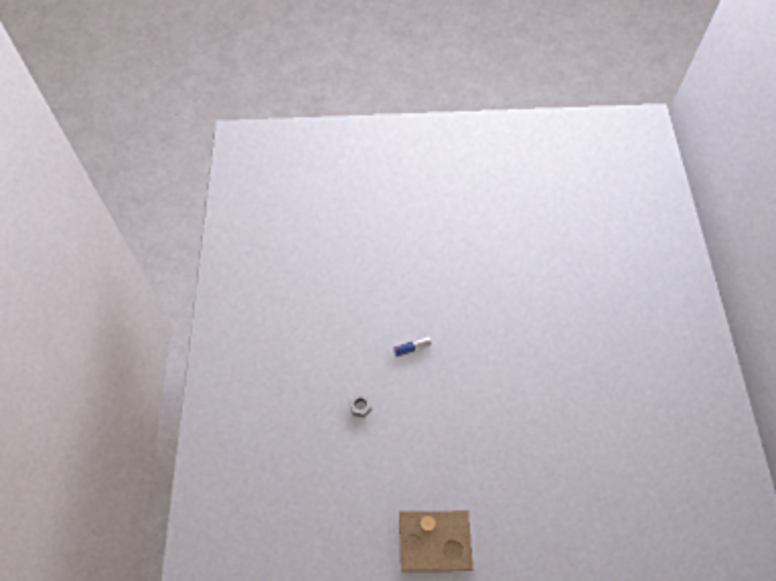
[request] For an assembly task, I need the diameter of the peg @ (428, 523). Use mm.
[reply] 17 mm
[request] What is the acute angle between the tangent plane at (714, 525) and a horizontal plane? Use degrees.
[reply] 0 deg
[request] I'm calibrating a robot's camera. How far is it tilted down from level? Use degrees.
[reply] 59 deg
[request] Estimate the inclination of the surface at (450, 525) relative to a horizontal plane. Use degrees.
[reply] 0 deg
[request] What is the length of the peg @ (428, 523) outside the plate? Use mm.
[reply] 7 mm
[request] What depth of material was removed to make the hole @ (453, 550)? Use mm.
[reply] 6 mm
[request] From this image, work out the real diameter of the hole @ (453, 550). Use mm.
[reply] 24 mm
